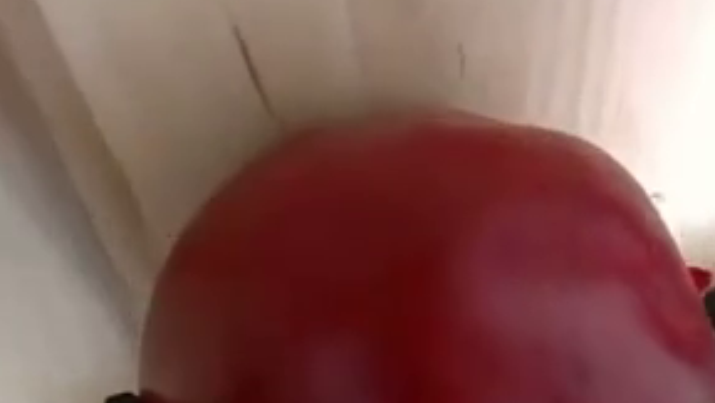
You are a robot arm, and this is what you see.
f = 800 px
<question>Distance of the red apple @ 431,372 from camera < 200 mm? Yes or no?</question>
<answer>Yes</answer>
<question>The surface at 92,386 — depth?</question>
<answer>145 mm</answer>
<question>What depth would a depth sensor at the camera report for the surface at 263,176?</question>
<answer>101 mm</answer>
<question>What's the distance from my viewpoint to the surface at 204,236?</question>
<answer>101 mm</answer>
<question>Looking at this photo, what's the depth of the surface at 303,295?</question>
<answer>87 mm</answer>
